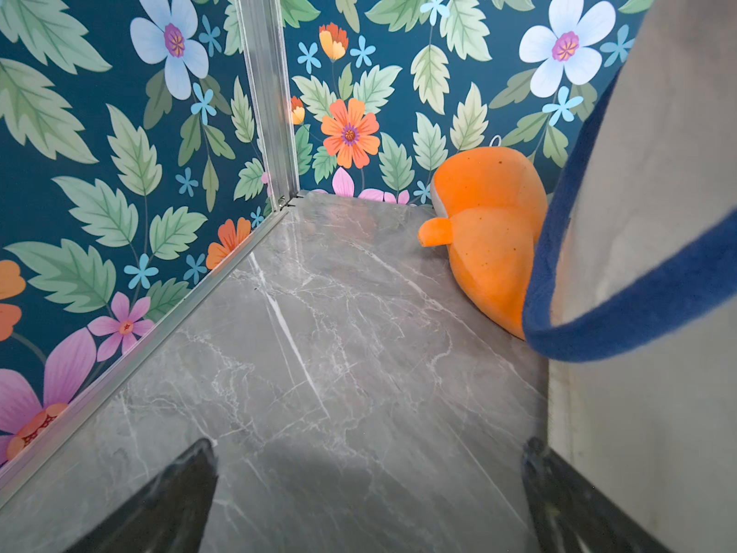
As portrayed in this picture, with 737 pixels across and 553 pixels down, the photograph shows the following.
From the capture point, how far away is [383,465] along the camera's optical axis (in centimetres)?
18.3

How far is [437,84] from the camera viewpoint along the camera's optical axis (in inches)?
15.25

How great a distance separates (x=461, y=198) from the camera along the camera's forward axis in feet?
0.968

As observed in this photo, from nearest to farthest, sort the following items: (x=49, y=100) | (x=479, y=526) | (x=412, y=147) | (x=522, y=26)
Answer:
(x=479, y=526) < (x=49, y=100) < (x=522, y=26) < (x=412, y=147)

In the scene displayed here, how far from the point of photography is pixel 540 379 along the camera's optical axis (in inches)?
8.93

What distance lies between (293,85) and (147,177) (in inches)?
9.54

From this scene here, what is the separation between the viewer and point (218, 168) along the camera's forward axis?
1.217 feet

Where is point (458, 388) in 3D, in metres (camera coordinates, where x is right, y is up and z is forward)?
(0.065, -0.076, 0.221)

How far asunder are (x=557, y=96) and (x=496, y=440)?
1.210 feet

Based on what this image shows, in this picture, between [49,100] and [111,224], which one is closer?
[49,100]

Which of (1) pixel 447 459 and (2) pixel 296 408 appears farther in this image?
(2) pixel 296 408

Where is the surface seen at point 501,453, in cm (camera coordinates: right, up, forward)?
(8.2, -10.2, 18.7)

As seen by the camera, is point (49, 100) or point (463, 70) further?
point (463, 70)

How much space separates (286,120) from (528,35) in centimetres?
32.3

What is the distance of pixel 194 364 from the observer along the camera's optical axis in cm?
24.4

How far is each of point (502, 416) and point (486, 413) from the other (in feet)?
0.036

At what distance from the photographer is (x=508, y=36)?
34.5 cm

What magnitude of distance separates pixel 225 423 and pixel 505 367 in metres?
0.203

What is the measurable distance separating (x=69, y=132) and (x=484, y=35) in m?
0.403

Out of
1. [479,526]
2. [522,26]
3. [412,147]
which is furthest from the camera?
[412,147]

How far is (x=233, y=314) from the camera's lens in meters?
0.285

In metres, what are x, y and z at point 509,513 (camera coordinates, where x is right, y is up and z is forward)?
(0.076, -0.120, 0.164)

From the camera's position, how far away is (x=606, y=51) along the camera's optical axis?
1.080 feet
